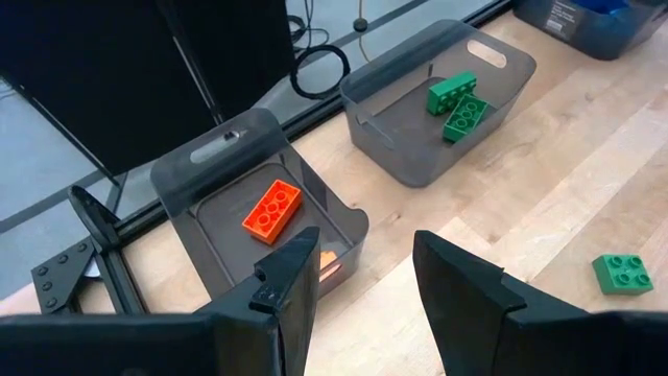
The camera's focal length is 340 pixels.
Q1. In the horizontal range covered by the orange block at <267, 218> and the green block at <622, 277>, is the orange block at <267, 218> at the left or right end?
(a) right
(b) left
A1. b

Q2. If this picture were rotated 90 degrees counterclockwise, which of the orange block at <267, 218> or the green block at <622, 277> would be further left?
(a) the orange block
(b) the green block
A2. a

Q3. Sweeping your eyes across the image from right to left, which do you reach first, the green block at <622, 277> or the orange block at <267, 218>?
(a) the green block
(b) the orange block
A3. a

